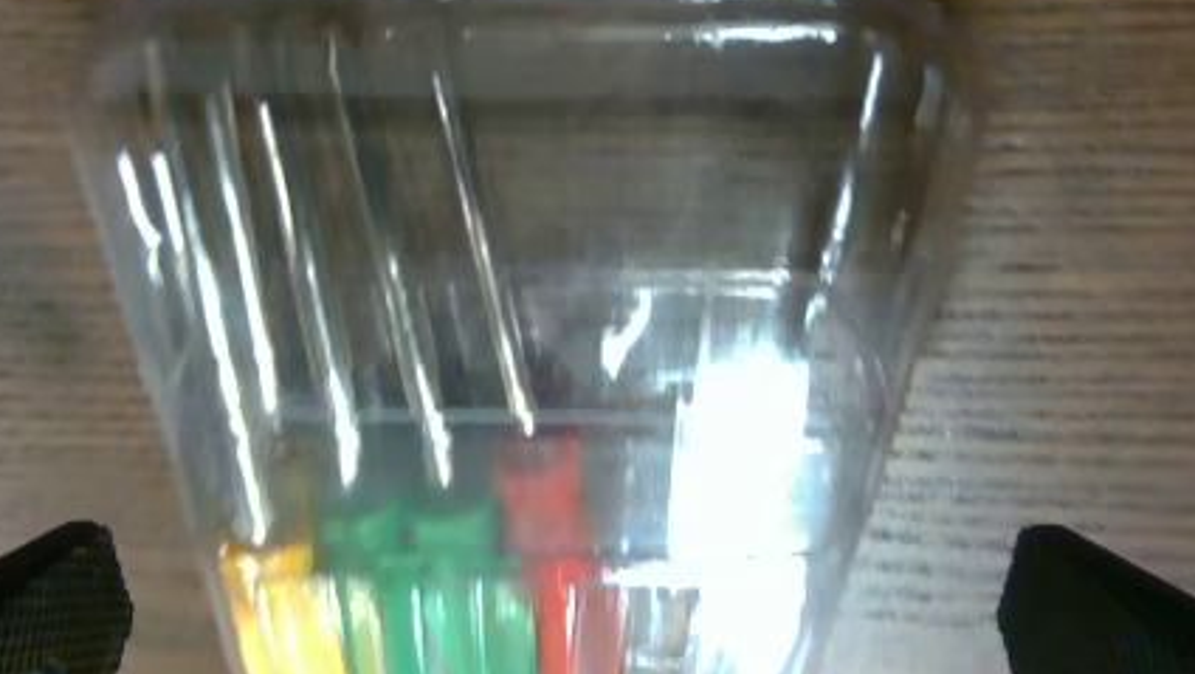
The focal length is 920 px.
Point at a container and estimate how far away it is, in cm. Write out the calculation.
Location: (525, 207)
Endpoints: (105, 243), (951, 243)
Size in pixels = 951 - 105 = 846 px
Real size ≈ 9.2 cm
Distance = focal length * real size / size in pixels = 920 * 9.2 / 846 = 10.0 cm
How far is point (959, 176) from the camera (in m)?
0.095
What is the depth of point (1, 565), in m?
0.080
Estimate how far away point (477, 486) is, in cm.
10.9
